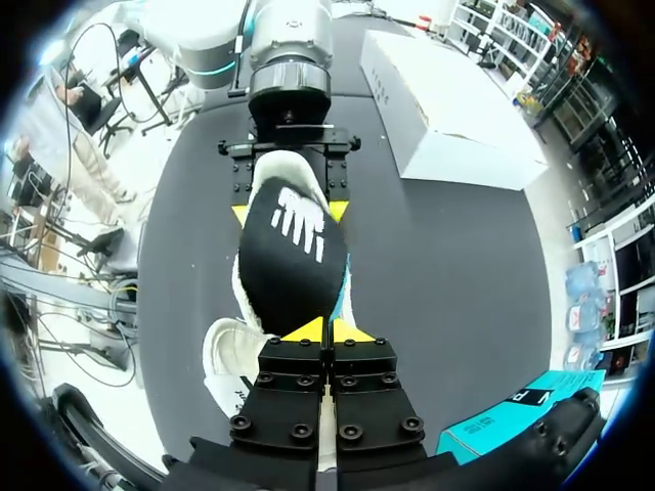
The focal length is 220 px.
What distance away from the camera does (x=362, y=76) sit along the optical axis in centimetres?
38.0

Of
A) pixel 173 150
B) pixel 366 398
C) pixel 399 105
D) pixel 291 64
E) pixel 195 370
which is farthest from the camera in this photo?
pixel 173 150

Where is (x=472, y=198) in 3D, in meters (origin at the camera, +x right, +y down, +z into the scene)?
(0.228, -0.068, 0.288)

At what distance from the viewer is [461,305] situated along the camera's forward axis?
0.776 feet

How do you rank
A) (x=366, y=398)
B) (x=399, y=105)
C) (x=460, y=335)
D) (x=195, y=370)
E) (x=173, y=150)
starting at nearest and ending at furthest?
(x=366, y=398) < (x=195, y=370) < (x=460, y=335) < (x=399, y=105) < (x=173, y=150)

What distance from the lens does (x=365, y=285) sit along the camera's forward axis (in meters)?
0.241

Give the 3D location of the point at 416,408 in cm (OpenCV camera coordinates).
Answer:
(10.7, 20.7, 19.3)

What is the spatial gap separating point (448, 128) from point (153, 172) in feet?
5.982

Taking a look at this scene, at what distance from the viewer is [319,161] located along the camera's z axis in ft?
0.947

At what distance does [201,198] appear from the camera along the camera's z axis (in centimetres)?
26.7

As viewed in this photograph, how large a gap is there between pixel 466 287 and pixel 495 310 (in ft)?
0.232

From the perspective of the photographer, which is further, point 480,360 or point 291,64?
point 480,360

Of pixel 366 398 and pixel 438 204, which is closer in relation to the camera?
pixel 366 398

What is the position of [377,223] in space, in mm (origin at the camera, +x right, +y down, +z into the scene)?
(59, -22, 266)

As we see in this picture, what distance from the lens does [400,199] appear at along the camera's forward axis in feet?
0.913

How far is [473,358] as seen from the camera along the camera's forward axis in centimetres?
21.3

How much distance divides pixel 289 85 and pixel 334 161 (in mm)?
98

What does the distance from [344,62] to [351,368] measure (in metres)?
0.590

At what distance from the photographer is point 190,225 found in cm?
25.4

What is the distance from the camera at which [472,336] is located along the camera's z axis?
8.78 inches

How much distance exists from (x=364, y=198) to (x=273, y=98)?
174 mm

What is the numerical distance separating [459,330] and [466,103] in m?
0.321
